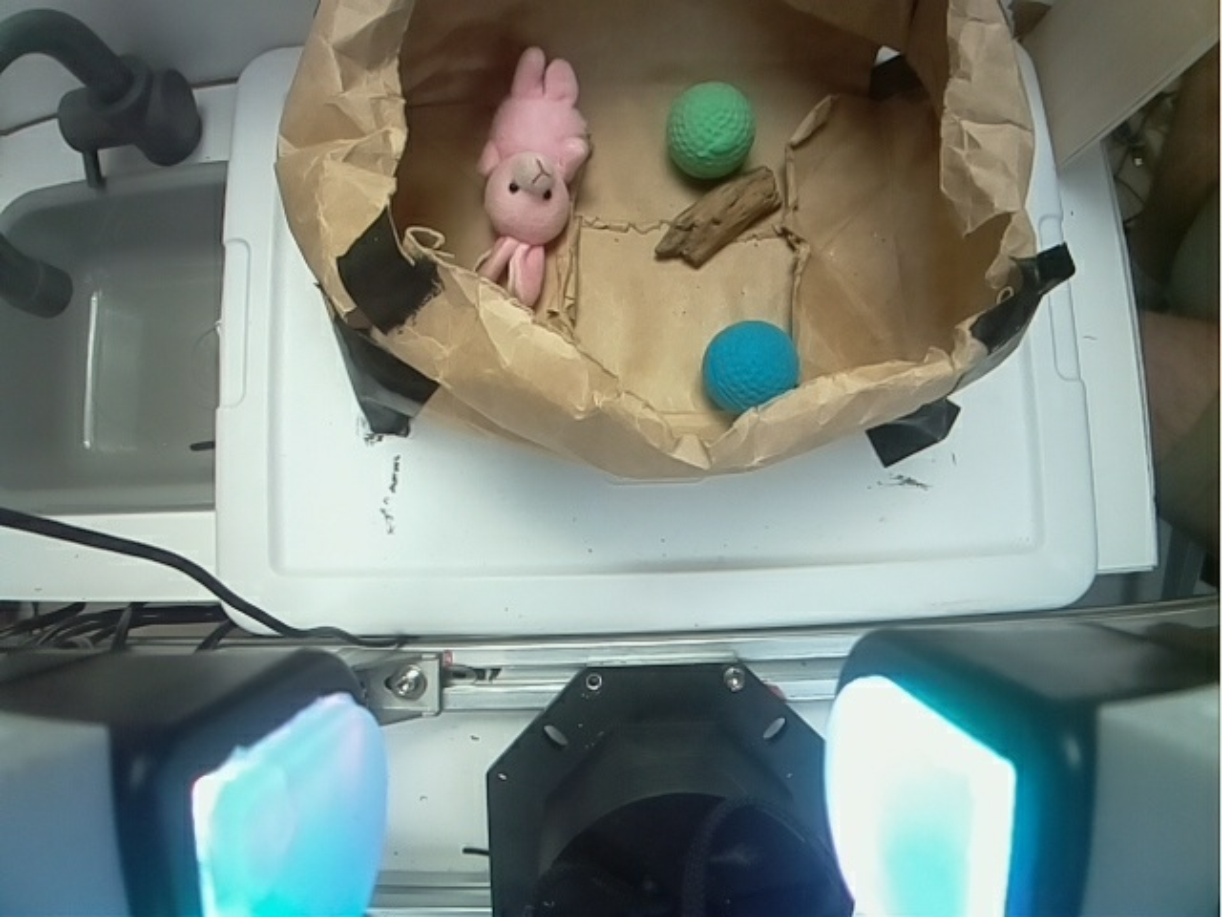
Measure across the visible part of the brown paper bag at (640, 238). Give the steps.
Actual span ≈ 22.9 cm
Opposite edges: (296, 238), (1032, 238)
Apparent span = 1032 - 296 = 736 px
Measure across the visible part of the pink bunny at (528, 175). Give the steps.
Actual span ≈ 4.2 cm
Opposite edges: (480, 160), (568, 189)
Apparent span = √((568 - 480)² + (189 - 160)²) = 93 px
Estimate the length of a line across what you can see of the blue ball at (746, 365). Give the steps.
Actual span ≈ 4.0 cm
Opposite edges: (706, 385), (793, 342)
Apparent span = √((793 - 706)² + (385 - 342)²) = 97 px
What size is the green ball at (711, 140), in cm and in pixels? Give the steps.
Actual span ≈ 3.9 cm
Opposite edges: (711, 83), (711, 178)
Apparent span = 178 - 83 = 95 px
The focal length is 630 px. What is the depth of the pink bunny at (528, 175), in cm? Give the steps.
Distance from the camera = focal length × actual span / apparent span = 630 × 4.2 / 93 = 28.5 cm
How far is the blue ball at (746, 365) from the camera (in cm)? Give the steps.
Distance from the camera = focal length × actual span / apparent span = 630 × 4.0 / 97 = 26.0 cm
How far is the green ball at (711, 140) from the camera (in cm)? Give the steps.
Distance from the camera = focal length × actual span / apparent span = 630 × 3.9 / 95 = 25.9 cm
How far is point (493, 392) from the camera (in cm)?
18.4
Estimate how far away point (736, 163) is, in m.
0.278
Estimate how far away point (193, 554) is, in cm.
29.7
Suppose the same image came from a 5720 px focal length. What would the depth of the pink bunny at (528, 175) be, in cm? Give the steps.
Distance from the camera = focal length × actual span / apparent span = 5720 × 4.2 / 93 = 258.3 cm
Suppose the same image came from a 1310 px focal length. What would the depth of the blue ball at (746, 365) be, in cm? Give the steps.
Distance from the camera = focal length × actual span / apparent span = 1310 × 4.0 / 97 = 54.0 cm
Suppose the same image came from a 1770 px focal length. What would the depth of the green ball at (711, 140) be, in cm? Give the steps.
Distance from the camera = focal length × actual span / apparent span = 1770 × 3.9 / 95 = 72.7 cm
